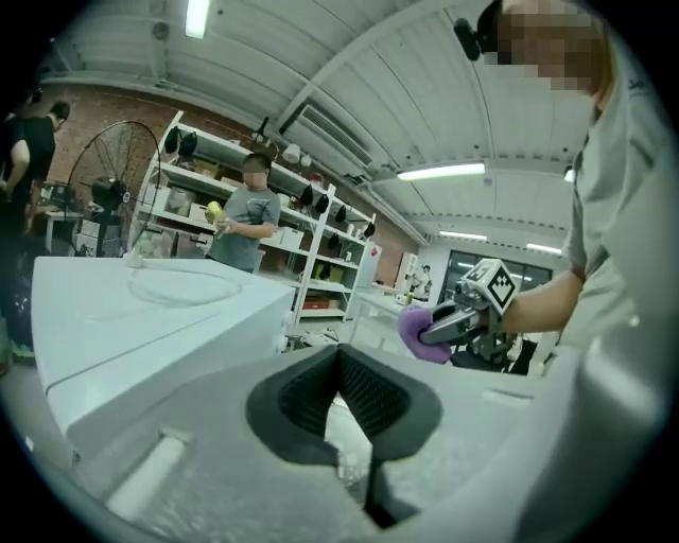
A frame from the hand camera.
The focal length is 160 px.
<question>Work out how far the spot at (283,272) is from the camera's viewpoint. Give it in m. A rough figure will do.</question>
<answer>2.4 m</answer>
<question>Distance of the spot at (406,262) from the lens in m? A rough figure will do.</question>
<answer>4.6 m</answer>
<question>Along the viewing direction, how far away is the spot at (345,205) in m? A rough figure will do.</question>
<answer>2.2 m</answer>
